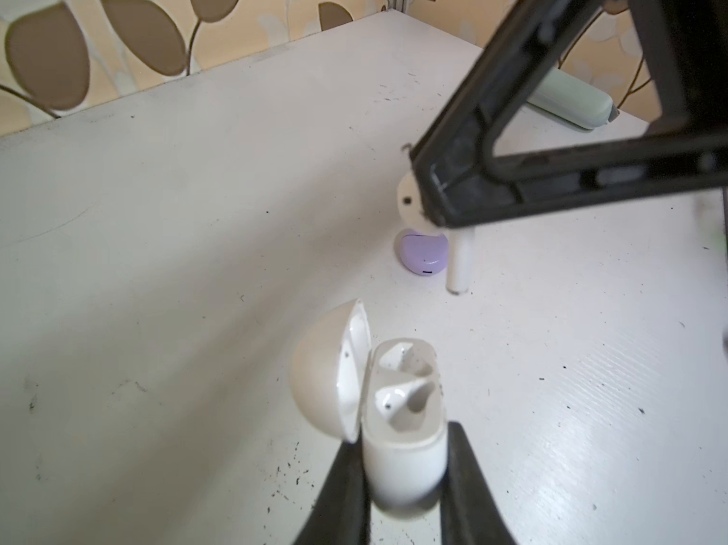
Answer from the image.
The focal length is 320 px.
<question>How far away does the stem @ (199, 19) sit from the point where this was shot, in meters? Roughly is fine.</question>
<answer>0.44</answer>
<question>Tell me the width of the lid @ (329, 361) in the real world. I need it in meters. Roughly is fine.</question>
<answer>0.02</answer>
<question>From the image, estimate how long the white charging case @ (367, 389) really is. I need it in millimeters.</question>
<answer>48</answer>
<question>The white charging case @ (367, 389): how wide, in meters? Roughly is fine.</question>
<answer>0.03</answer>
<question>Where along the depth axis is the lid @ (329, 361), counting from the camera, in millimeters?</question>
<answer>80</answer>
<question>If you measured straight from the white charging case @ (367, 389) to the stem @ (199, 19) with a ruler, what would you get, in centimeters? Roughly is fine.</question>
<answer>57</answer>
